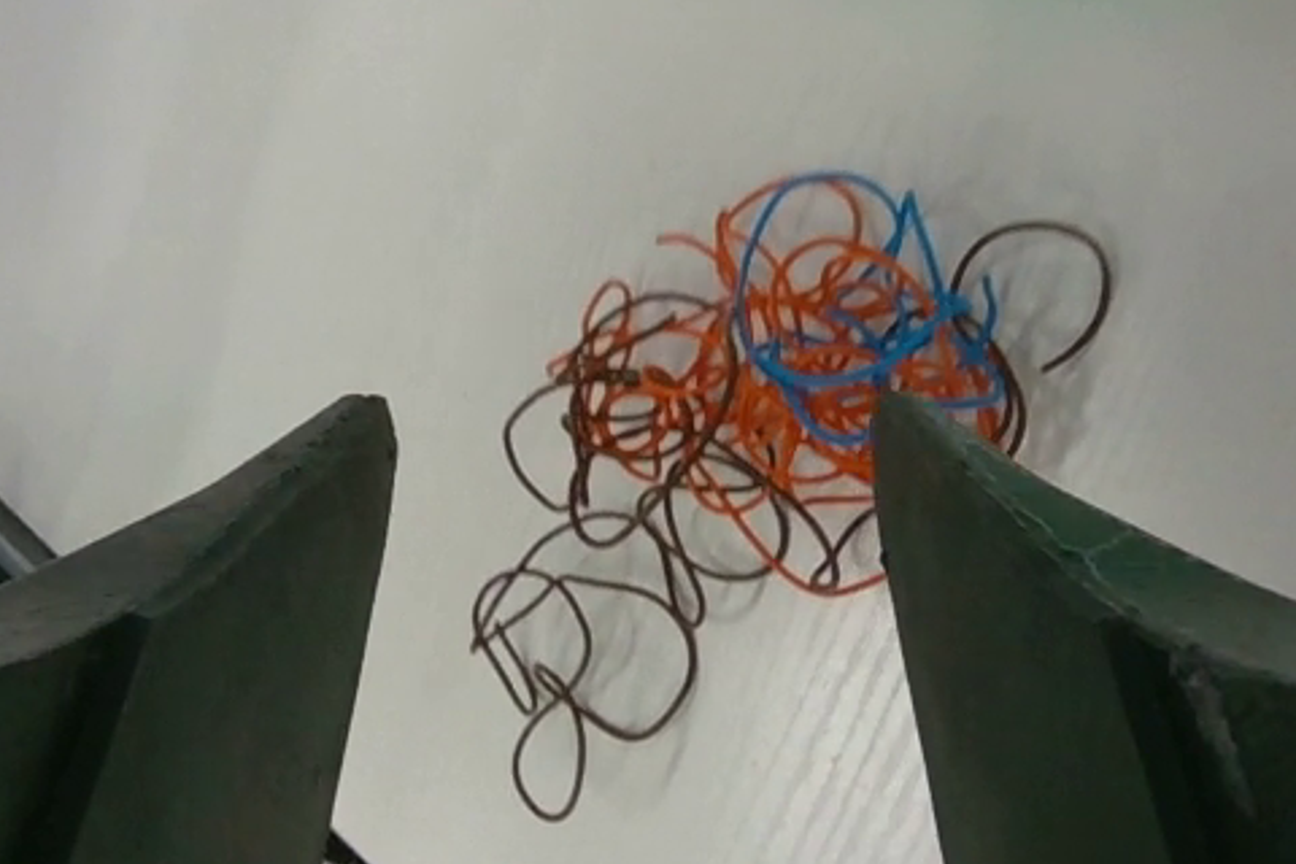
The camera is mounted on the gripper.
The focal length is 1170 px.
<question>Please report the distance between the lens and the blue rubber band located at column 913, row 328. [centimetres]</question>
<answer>28 centimetres</answer>
